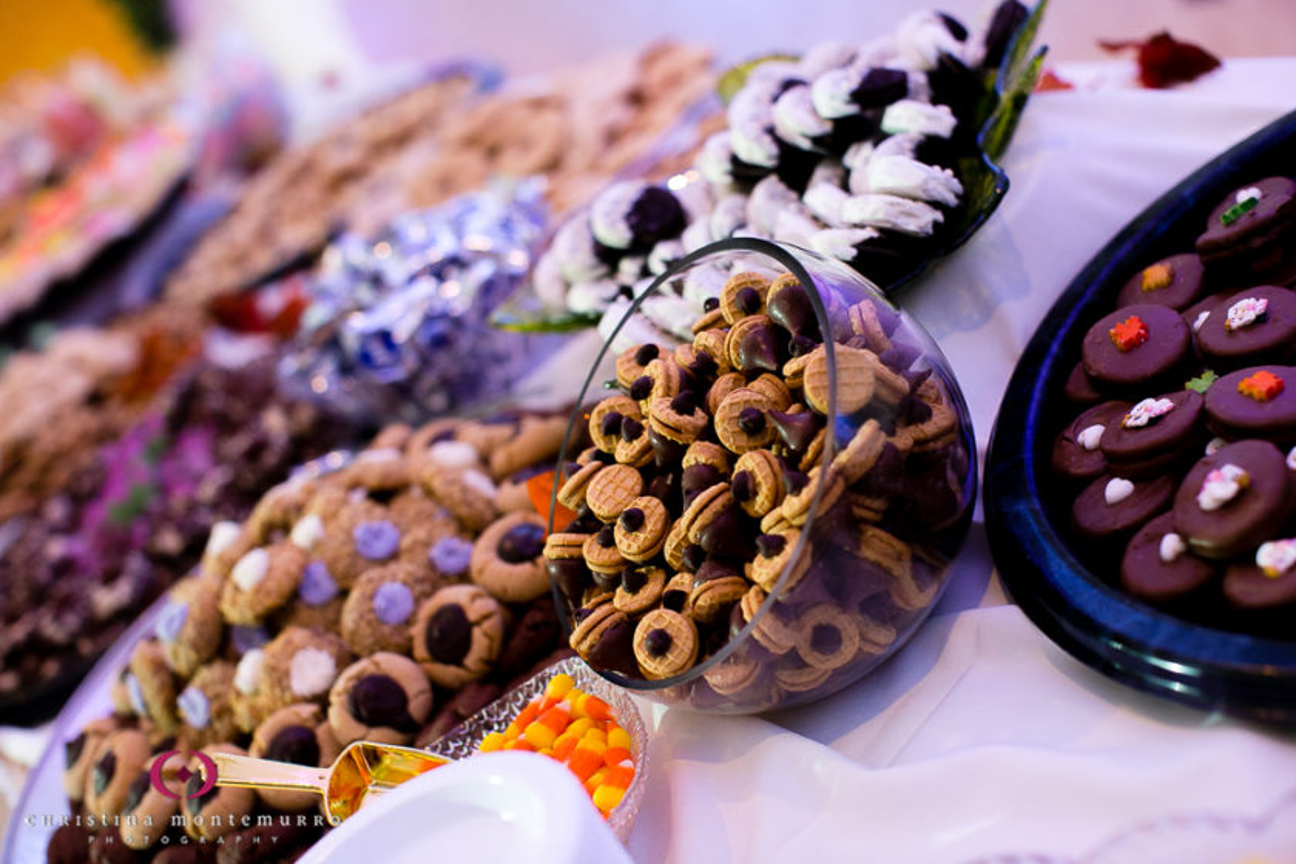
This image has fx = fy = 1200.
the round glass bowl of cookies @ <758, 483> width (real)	8 inches
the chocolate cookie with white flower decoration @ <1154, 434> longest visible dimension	2 inches
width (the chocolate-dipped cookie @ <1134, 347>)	2 inches
